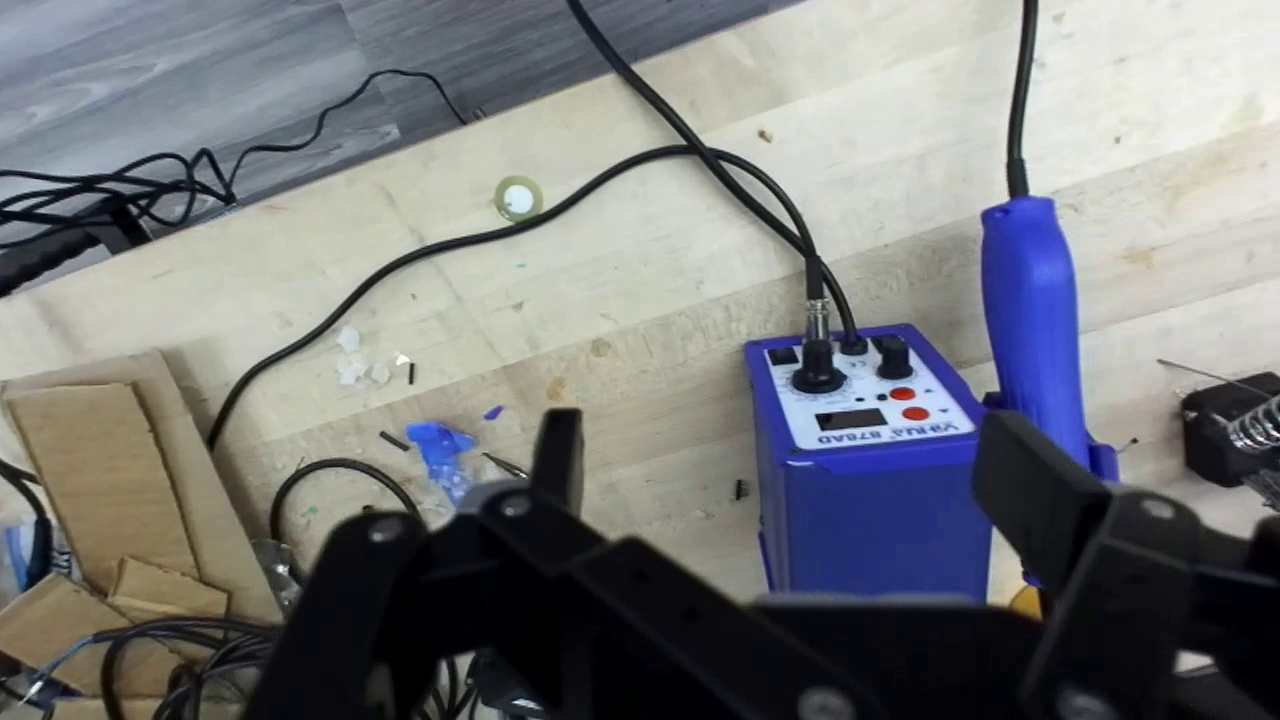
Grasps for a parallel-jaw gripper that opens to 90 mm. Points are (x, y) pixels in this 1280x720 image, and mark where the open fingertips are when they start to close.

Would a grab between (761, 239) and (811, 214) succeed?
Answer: Yes

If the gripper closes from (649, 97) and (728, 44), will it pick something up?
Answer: No

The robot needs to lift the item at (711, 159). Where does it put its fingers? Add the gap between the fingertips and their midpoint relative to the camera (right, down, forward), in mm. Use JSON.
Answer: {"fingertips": [[714, 207], [783, 156]], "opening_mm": 45, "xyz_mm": [57, -99, 402]}

